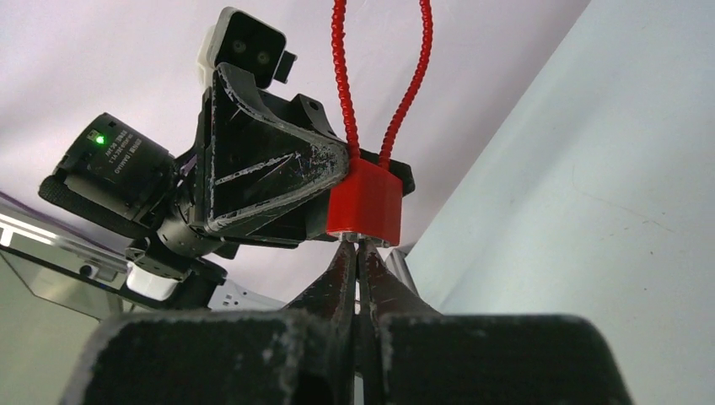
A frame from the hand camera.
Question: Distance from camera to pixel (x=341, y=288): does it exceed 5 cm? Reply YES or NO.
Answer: YES

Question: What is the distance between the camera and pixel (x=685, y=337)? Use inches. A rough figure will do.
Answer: Roughly 12 in from the viewpoint.

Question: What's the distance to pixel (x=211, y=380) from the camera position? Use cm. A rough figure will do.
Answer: Looks like 3 cm.

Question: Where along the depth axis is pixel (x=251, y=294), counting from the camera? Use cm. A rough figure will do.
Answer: It's roughly 54 cm from the lens.

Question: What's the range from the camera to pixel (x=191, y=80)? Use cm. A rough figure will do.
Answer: Its depth is about 66 cm.

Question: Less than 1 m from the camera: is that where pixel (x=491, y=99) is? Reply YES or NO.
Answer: YES

